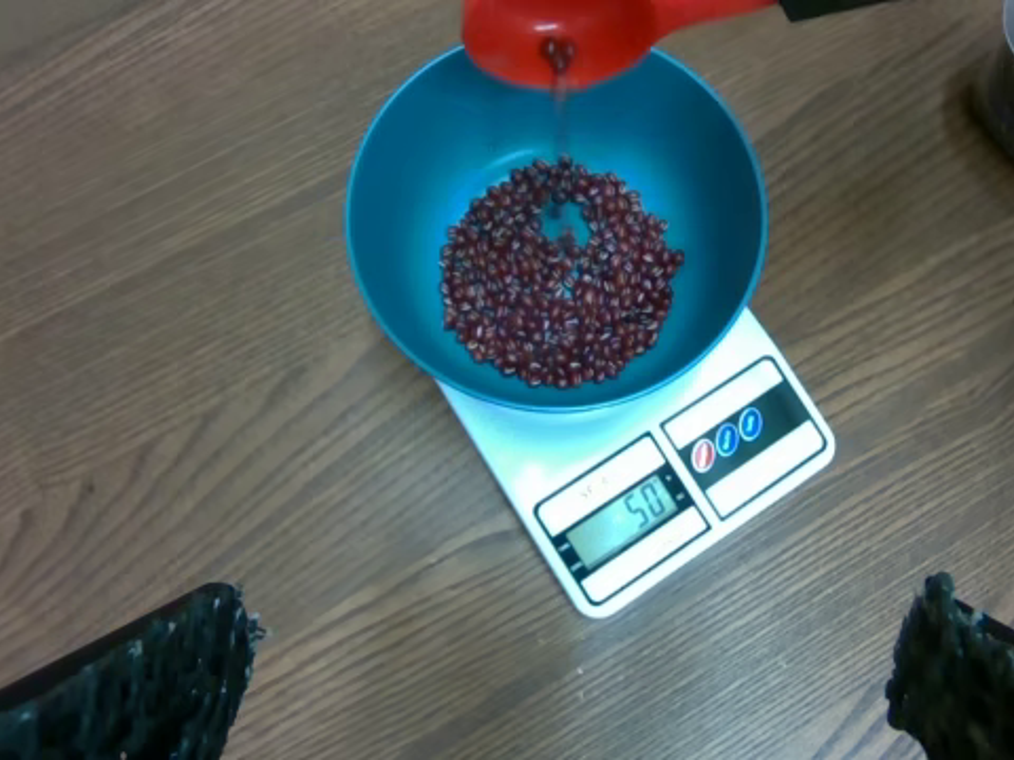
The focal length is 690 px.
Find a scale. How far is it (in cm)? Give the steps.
Location: (636, 478)
Opposite edges: (515, 508), (775, 345)
Apparent size = sqrt((775 - 515)^2 + (508 - 345)^2) = 307 px
Physical size ≈ 15.2 cm
Depth = focal length * physical size / apparent size = 690 * 15.2 / 307 = 34.2 cm
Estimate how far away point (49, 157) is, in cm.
38.0
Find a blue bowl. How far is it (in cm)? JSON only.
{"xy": [463, 127], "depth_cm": 31.6}
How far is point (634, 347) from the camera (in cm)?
32.1
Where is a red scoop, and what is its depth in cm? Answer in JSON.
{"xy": [609, 43], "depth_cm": 23.2}
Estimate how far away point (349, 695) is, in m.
0.318
